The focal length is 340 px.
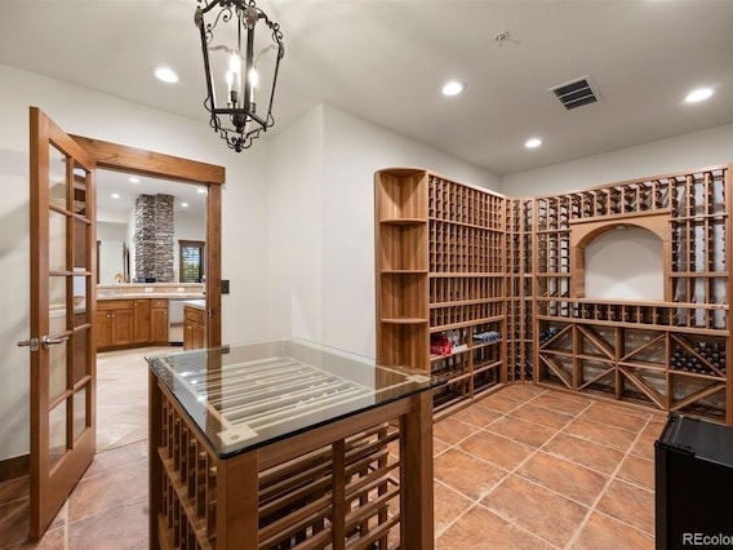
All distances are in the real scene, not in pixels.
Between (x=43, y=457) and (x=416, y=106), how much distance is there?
3325 mm

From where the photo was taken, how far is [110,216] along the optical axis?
8.36 m

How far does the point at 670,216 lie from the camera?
3285 millimetres

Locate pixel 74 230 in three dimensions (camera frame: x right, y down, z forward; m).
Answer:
(-1.87, -0.28, 2.09)

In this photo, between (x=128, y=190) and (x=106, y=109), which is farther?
(x=128, y=190)

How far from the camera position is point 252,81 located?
1299mm

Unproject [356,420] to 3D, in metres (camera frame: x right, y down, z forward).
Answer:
(-0.03, 0.48, 1.11)

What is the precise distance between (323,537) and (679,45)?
322 centimetres

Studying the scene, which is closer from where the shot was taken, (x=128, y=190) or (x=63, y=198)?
(x=63, y=198)

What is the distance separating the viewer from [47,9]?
1.71m

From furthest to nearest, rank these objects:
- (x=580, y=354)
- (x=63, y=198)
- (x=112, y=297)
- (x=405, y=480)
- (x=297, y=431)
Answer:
(x=112, y=297), (x=580, y=354), (x=63, y=198), (x=405, y=480), (x=297, y=431)

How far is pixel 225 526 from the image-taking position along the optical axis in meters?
0.83

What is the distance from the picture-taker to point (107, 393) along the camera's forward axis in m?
3.64

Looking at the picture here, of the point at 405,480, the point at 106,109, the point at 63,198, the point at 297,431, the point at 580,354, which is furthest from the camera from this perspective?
the point at 580,354

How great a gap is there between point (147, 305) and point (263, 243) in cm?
400

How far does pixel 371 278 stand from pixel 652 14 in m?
2.39

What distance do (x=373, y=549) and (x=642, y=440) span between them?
8.11 ft

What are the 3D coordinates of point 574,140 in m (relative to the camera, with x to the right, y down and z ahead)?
(2.15, -1.40, 3.62)

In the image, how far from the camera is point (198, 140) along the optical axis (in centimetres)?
289

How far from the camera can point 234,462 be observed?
0.83 metres

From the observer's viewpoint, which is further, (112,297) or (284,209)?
(112,297)

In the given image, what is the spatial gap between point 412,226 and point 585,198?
2.09 metres

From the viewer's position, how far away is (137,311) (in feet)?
18.9
